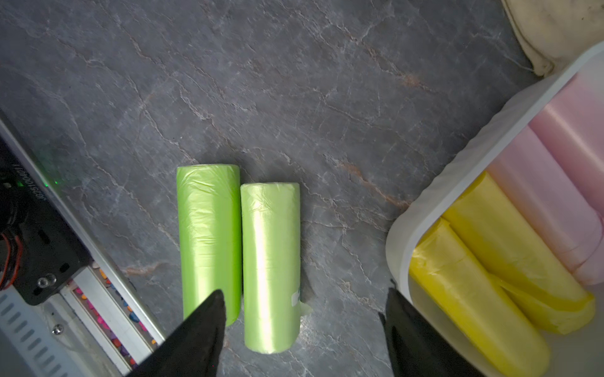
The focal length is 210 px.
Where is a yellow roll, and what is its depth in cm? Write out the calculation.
Pixel: (445, 269)
Opposite edges: (456, 325), (500, 288)
Size in pixels = sqrt((500 - 456)^2 + (325 - 288)^2) = 57 px
True size ≈ 4.4 cm
Distance from the camera = focal length * true size / size in pixels = 210 * 4.4 / 57 = 16.2 cm
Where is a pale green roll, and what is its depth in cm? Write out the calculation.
Pixel: (269, 200)
Opposite edges: (243, 268), (300, 267)
Size in pixels = sqrt((300 - 243)^2 + (268 - 267)^2) = 57 px
True size ≈ 4.7 cm
Distance from the camera = focal length * true size / size in pixels = 210 * 4.7 / 57 = 17.3 cm
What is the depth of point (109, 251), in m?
0.215
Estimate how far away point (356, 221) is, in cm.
20.8
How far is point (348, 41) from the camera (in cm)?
20.5
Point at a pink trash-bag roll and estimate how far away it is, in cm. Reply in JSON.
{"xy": [525, 170], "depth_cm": 16.4}
